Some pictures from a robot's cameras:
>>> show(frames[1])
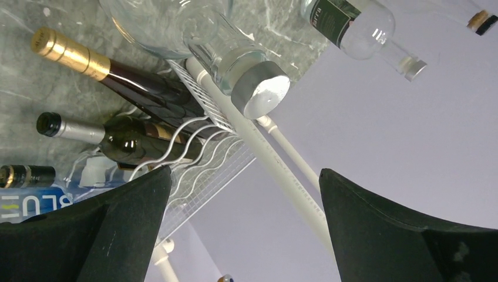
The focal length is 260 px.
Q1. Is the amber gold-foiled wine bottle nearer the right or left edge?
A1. left

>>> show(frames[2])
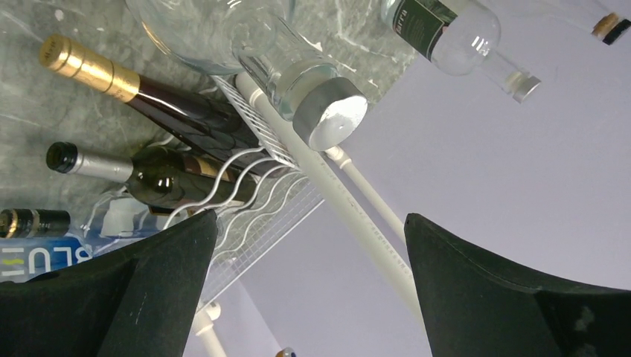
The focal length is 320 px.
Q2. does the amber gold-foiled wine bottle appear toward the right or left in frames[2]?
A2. left

